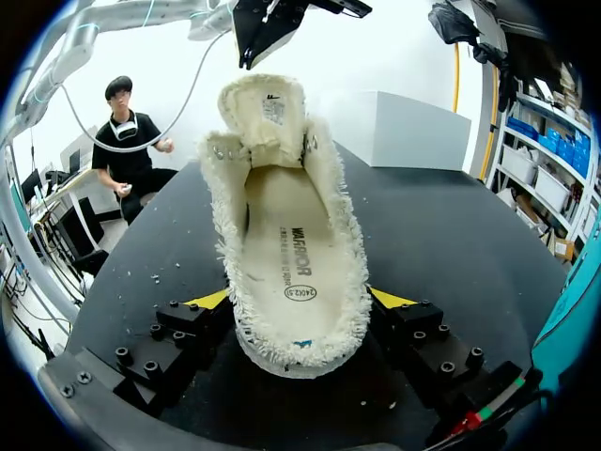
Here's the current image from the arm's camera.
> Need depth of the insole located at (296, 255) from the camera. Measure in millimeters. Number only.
130
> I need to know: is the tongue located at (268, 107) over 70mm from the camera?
Yes
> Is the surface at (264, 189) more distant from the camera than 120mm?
Yes
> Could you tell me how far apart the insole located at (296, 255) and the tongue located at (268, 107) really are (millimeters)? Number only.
115
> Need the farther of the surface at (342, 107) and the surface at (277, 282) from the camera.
surface at (342, 107)
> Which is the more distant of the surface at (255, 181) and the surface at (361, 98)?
surface at (361, 98)
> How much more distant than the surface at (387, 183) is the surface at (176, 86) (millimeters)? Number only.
736
